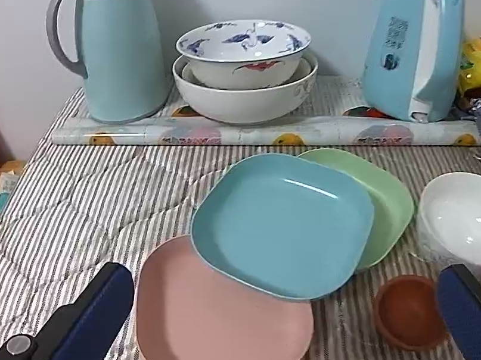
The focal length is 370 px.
Question: Assuming grippers parked at each side edge of the image and the closer one picks things up, will the left gripper pick up the blue kettle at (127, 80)?
Answer: Yes.

Question: If this photo were rotated 360 degrees, which side would the blue kettle be on, left or right?
Answer: Left.

